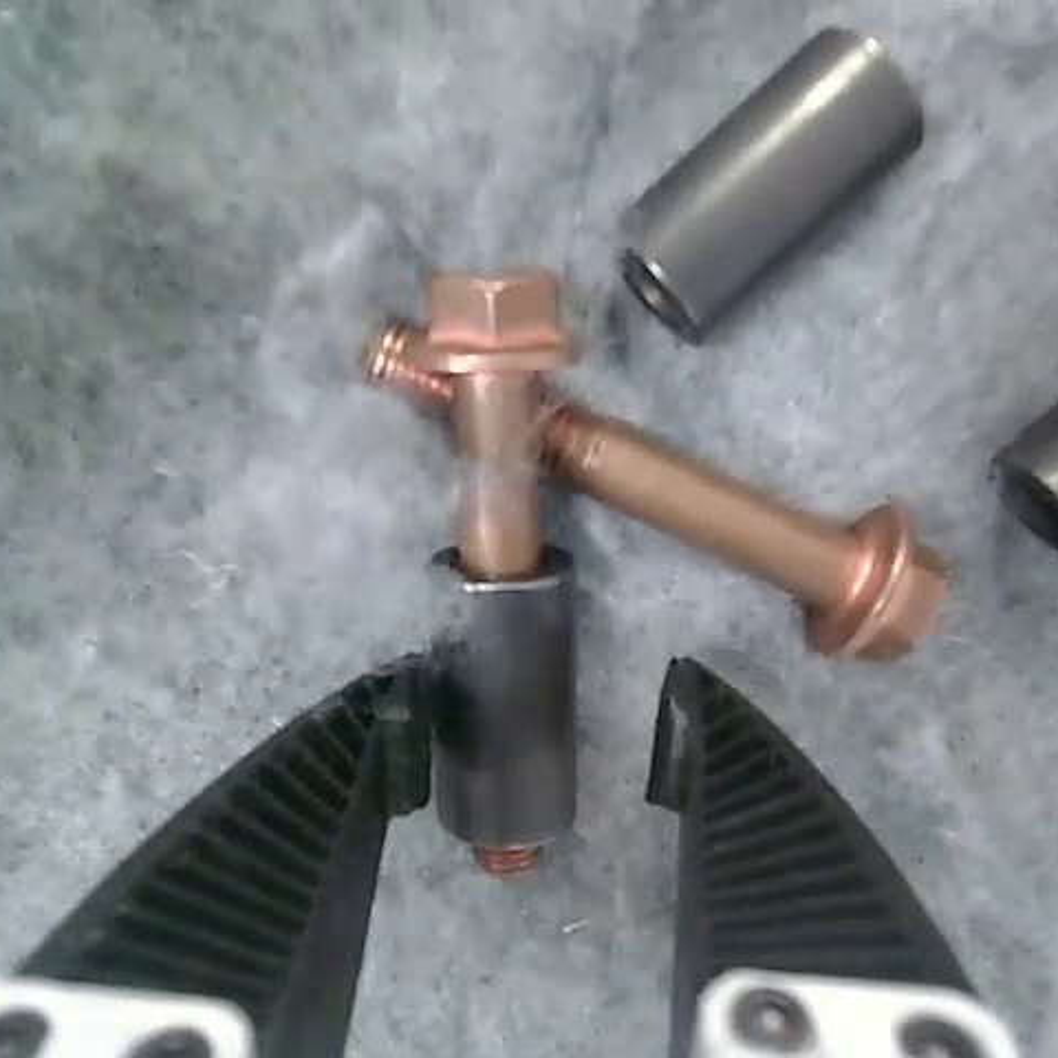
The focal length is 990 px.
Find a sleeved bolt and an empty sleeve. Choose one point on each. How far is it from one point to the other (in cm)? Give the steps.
Sleeved bolt: at (508, 752), depth ≈ 12.3 cm
Empty sleeve: at (768, 175), depth ≈ 11.6 cm
Offset across the image ≈ 7.5 cm
Depth offset = 12.3 − 11.6 = 0.7 cm
Distance = √(offset across the image² + depth offset²) = √(7.5² + 0.7²) = 7.5 cm
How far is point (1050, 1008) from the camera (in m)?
0.140
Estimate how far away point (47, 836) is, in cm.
13.2
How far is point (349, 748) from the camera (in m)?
0.109
